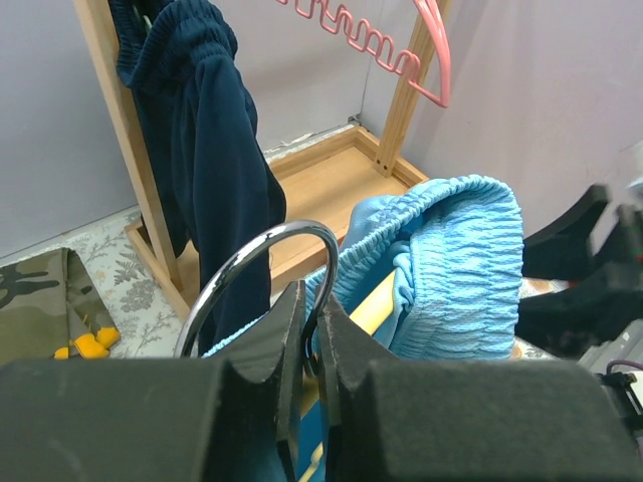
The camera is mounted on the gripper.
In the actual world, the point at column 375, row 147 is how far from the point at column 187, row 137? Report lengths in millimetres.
~620 mm

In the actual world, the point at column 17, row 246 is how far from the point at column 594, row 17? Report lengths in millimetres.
~1005 mm

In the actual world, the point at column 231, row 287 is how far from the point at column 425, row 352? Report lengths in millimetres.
~245 mm

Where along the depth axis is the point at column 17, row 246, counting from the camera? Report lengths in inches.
~27.4 in

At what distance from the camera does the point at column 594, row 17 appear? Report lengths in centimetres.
~57.0 cm

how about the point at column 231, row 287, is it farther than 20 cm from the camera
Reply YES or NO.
YES

